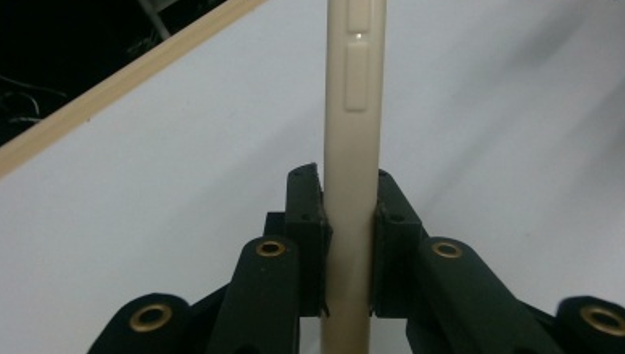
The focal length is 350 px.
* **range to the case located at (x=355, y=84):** 7.8 centimeters
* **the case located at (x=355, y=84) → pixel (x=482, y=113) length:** 17.9 centimeters
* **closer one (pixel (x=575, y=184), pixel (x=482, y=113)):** pixel (x=575, y=184)
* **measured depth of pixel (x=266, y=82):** 29.6 centimeters
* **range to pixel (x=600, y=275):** 16.0 centimeters
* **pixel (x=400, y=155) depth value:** 22.3 centimeters
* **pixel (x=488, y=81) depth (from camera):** 24.0 centimeters
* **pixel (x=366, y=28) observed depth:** 7.5 centimeters
